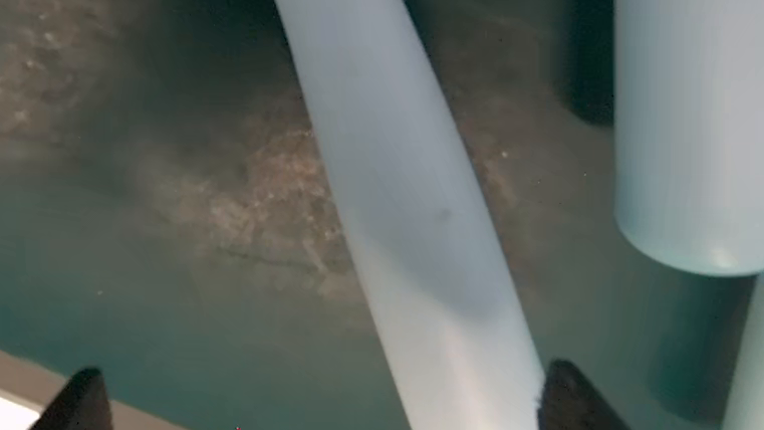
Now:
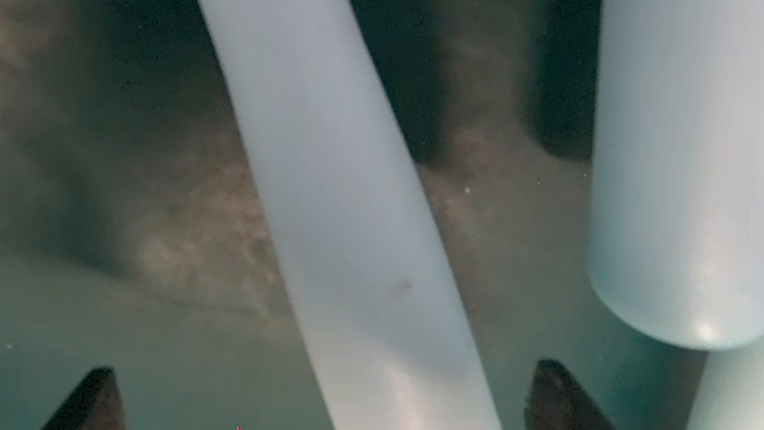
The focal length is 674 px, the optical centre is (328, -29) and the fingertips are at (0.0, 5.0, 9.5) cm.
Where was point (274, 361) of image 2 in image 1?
[332, 314]
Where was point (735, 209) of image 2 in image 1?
[742, 150]
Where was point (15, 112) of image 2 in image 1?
[110, 76]
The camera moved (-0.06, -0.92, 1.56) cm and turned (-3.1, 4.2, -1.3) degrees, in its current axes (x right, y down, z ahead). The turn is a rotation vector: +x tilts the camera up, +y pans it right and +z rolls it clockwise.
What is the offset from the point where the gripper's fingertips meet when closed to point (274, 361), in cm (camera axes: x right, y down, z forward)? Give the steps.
In image 1: (332, 314)
Lens distortion: small
Without the rotation = (332, 314) rotated by (3.1, -4.2, 1.3) degrees = (276, 270)
Shift in y = 270 - 361 = -91 px
Pixels from centre = 270 - (-29) = 299 px
Depth = (focal length * move down - pixels from centre * move ahead) / shift = (674 * (-0.92) - 299 * 1.56) / (-91) = (-620.08 - 466.44) / (-91) = -1086.52 / (-91) = 11.9 cm
Right of the camera ≈ -1.0 cm
Down from the camera ≈ 6.4 cm
From the fingertips = (right, down, depth) - fingertips = (-1.0, 6.4, 11.9) - (0.0, 5.0, 9.5) = (-1.0, 1.4, 2.4) cm
Between the fingers? no
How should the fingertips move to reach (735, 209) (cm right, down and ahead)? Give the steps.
In image 1: (742, 150)
Lens distortion: small
Without the rotation = (742, 150) rotated by (3.1, -4.2, 1.3) degrees = (669, 113)
Shift in y = 113 - 209 = -96 px
Pixels from centre = 113 - (-29) = 142 px
Depth = (focal length * move down - pixels from centre * move ahead) / shift = (674 * (-0.92) - 142 * 1.56) / (-96) = (-620.08 - 221.52) / (-96) = -841.6 / (-96) = 8.8 cm
Right of the camera ≈ 5.3 cm
Down from the camera ≈ 2.9 cm
From the fingertips = (right, down, depth) - fingertips = (5.3, 2.9, 8.8) - (0.0, 5.0, 9.5) = (5.3, -2.1, -0.7) cm
Between the fingers? no
